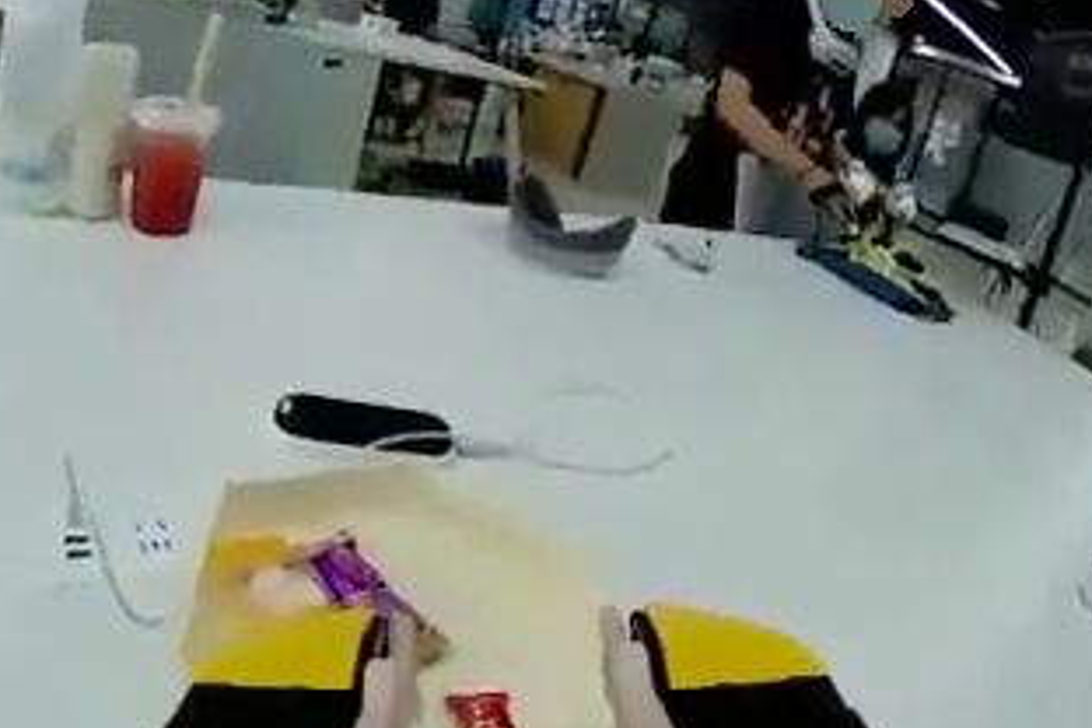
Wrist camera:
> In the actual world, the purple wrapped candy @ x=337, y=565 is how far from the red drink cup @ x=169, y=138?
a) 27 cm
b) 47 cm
b) 47 cm
